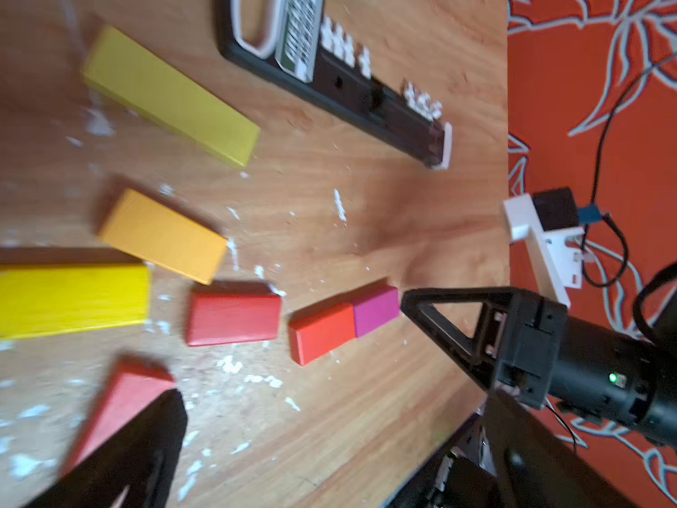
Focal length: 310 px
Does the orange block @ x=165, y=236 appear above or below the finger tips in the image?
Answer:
Above.
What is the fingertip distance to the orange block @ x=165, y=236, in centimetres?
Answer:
About 12.9 cm.
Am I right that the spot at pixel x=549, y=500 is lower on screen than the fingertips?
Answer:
Yep.
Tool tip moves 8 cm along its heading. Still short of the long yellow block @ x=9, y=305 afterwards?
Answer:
Nope.
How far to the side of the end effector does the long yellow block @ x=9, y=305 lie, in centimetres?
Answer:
14.1 cm to the left.
